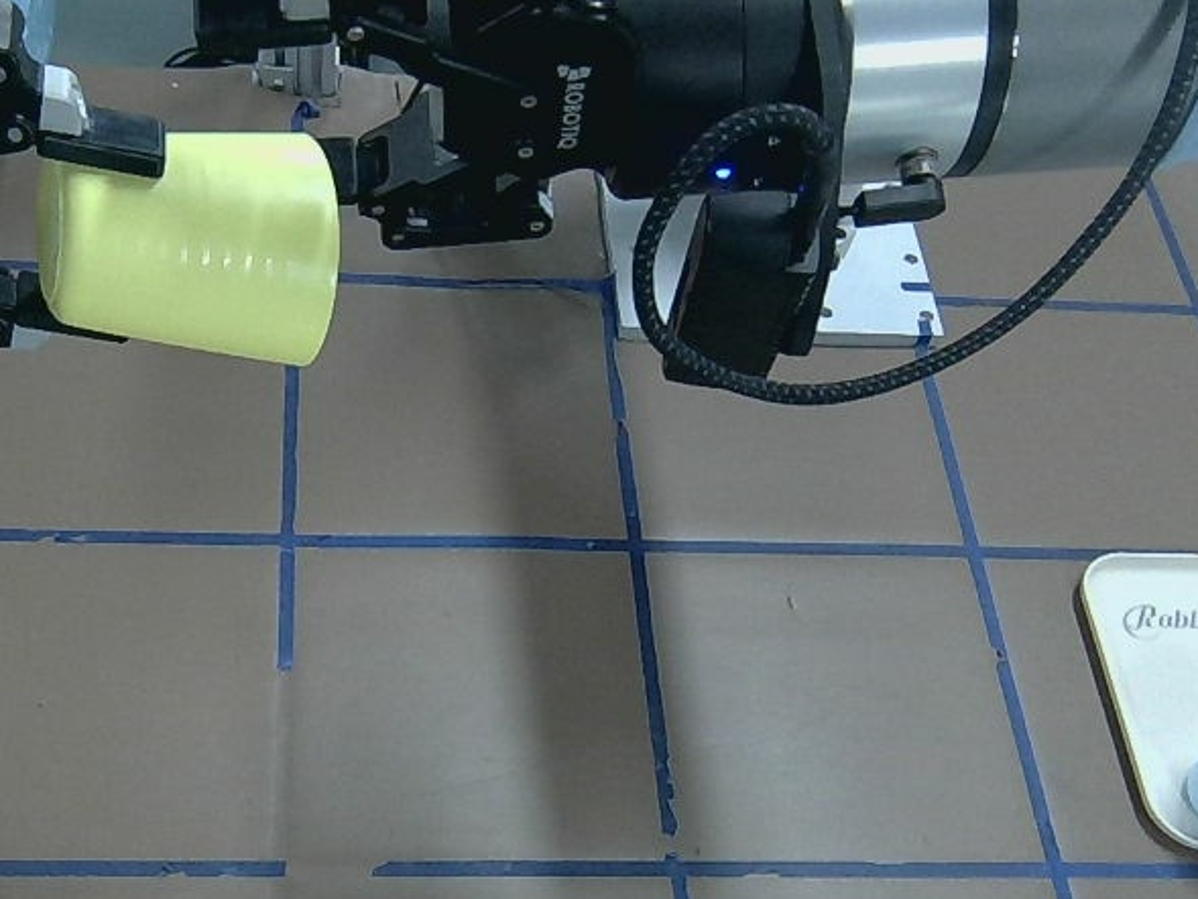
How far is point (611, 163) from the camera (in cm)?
43.4
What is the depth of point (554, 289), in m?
1.09
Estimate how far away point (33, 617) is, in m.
0.94
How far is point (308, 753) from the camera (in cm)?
89.2
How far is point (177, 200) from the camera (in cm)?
43.4
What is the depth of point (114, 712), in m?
0.90
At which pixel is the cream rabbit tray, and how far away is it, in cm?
(1182, 643), 95.4 cm
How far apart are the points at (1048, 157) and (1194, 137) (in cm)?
4.0
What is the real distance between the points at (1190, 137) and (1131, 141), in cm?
1.8
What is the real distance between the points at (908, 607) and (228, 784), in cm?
47.6
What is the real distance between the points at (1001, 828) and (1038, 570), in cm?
20.3
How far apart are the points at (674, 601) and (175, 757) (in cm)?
35.0
